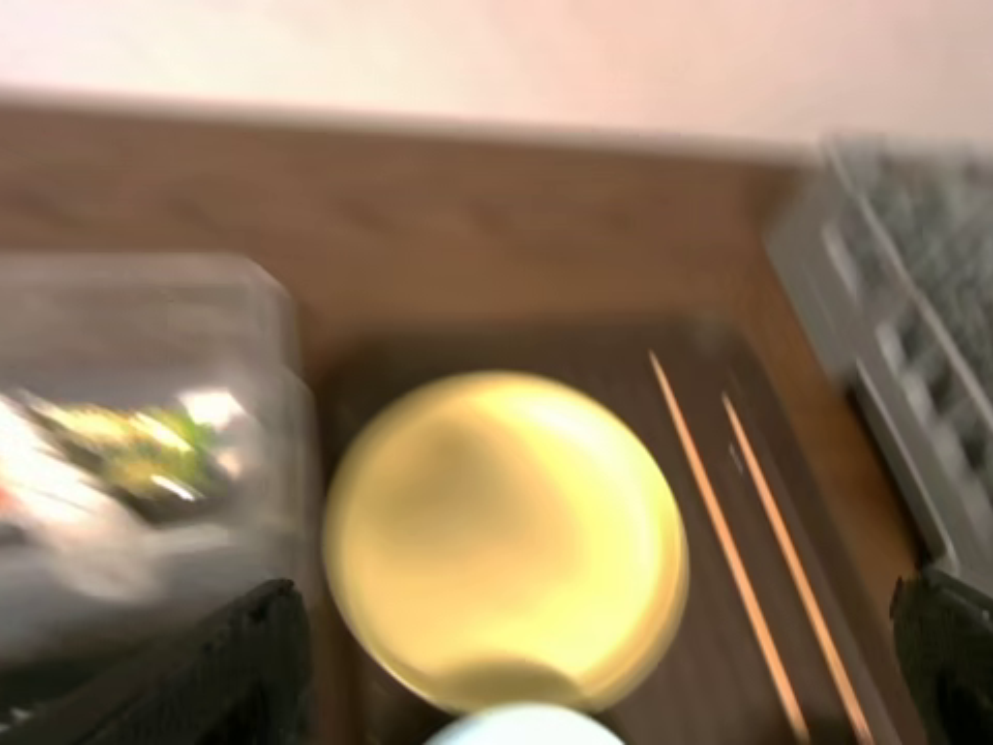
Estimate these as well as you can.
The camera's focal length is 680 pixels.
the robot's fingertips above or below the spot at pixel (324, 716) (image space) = above
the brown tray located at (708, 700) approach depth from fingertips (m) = 0.167
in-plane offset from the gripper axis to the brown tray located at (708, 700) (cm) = 5.9 to the right, 23.4 down
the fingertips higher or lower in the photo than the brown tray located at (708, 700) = higher
